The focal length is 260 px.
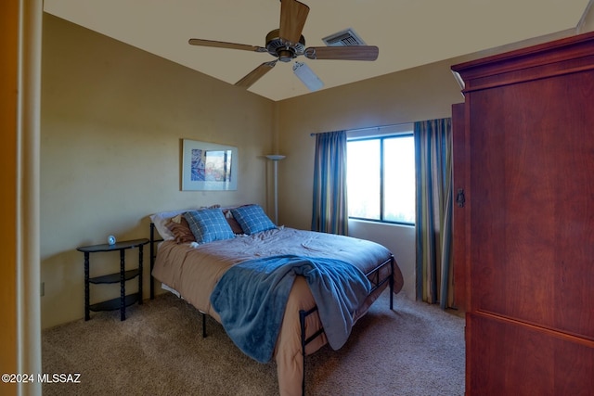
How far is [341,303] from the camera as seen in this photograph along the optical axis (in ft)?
5.81

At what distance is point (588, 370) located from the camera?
2.52 ft

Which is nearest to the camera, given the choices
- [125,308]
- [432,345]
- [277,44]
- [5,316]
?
[5,316]

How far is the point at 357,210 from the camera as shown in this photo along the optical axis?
147 inches

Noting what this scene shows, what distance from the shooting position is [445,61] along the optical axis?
9.57 ft

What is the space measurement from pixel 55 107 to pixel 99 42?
2.70ft

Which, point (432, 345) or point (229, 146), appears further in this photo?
point (229, 146)

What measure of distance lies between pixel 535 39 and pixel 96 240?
15.8 ft

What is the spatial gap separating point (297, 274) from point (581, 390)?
1261 millimetres

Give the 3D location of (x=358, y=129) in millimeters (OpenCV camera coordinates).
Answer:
(851, -947, 3570)

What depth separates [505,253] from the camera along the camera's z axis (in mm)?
888

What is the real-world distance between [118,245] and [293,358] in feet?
7.17

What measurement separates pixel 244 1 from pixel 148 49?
61.4 inches

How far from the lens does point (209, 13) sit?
2164 mm

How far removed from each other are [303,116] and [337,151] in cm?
95

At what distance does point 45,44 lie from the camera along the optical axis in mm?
2354

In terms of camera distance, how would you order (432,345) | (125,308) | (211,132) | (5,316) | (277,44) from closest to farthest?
1. (5,316)
2. (277,44)
3. (432,345)
4. (125,308)
5. (211,132)

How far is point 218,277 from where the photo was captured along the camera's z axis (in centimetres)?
205

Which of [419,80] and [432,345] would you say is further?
[419,80]

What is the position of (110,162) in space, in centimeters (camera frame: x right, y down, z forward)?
(-200, -38, 278)

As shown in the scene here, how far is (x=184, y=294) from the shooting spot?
7.73 feet

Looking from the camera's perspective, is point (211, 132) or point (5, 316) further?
point (211, 132)

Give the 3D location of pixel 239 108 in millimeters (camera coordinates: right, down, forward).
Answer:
(-886, -1397, 4016)
